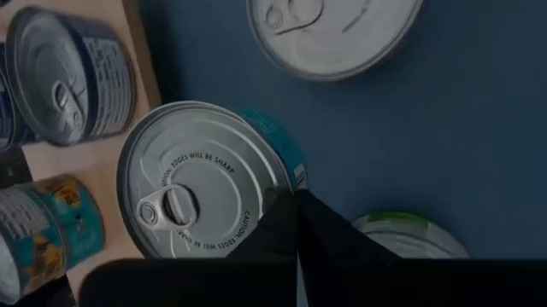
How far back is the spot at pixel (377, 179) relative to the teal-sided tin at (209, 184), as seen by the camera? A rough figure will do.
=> roughly 6 centimetres
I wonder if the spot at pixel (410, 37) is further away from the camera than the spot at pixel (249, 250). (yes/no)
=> yes
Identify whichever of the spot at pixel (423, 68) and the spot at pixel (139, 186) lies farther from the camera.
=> the spot at pixel (423, 68)
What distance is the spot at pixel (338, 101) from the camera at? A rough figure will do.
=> roughly 17 centimetres
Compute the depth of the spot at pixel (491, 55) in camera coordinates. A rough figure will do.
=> roughly 13 centimetres
